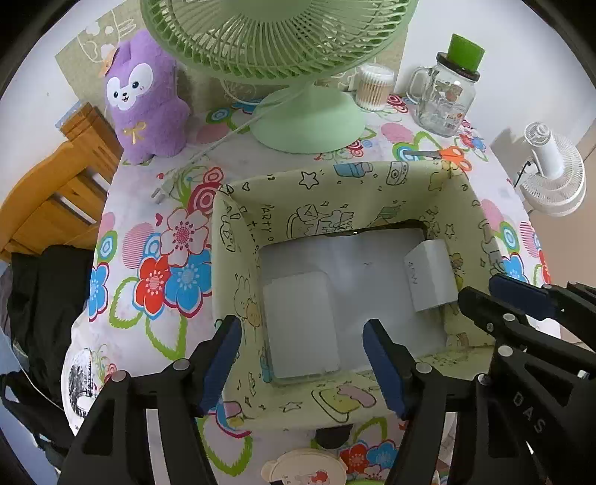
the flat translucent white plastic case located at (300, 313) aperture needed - 5.2 cm
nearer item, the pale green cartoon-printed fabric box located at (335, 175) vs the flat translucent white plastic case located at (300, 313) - the pale green cartoon-printed fabric box
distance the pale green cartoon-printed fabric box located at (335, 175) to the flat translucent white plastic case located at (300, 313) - 10.3 cm
